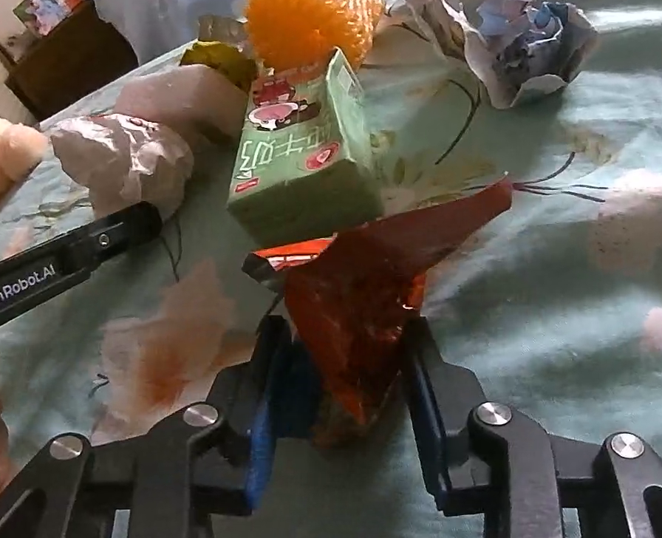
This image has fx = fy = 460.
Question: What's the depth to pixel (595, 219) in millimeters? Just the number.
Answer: 120

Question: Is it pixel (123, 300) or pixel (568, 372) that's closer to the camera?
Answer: pixel (568, 372)

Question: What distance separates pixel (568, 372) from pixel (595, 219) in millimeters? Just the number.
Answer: 47

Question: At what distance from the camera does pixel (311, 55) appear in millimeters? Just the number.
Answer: 204

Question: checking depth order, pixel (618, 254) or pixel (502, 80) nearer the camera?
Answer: pixel (618, 254)

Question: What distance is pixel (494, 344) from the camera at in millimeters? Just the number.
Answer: 122

